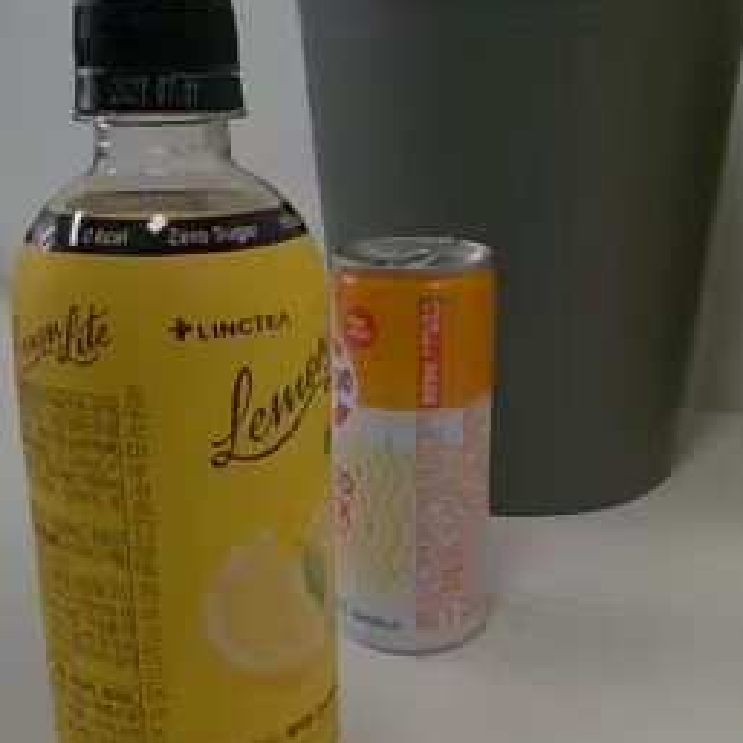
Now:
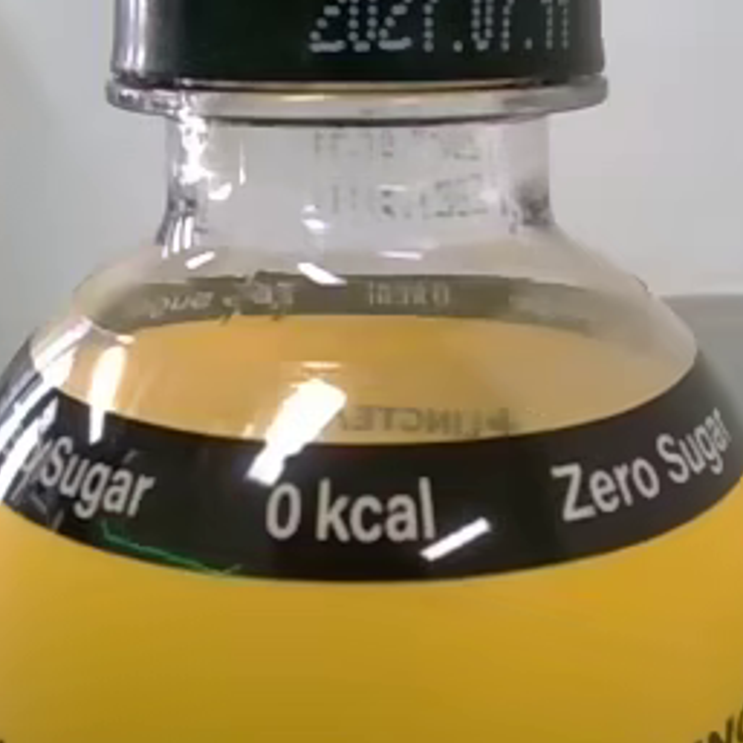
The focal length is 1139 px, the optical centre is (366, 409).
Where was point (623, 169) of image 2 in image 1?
out of view
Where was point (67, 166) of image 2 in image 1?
out of view
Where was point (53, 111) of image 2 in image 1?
out of view
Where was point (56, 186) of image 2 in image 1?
out of view
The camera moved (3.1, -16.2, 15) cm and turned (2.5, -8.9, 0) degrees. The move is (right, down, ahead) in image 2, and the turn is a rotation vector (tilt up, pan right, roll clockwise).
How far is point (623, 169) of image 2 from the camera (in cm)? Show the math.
Same point in image 1: out of view, so can't triangulate
Depth ~ 48.7 cm
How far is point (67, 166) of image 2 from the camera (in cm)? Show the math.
Same point in image 1: out of view, so can't triangulate
Depth ~ 75.2 cm
